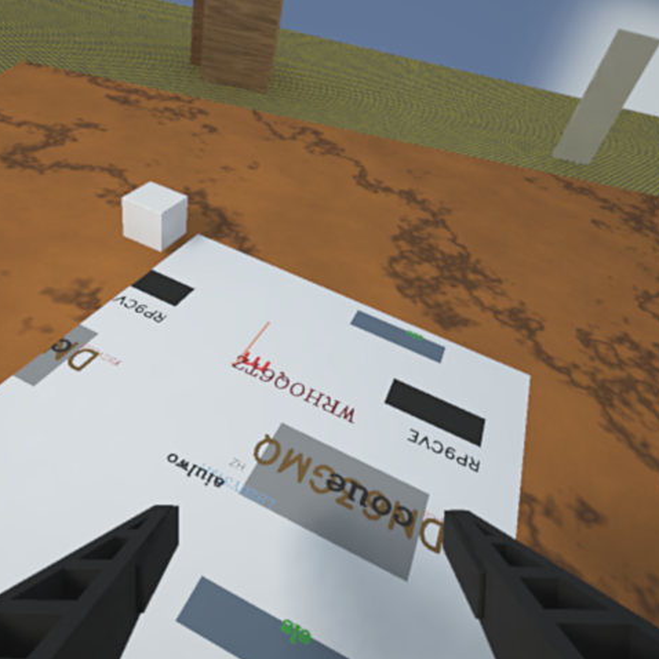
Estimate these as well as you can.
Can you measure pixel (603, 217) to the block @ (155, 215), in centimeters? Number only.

40.6

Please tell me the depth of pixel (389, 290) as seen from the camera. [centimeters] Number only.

31.1

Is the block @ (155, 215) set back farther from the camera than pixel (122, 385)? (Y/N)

Y.

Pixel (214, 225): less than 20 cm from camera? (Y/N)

N.

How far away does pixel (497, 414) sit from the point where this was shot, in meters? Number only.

0.254

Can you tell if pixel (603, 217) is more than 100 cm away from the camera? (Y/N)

N.

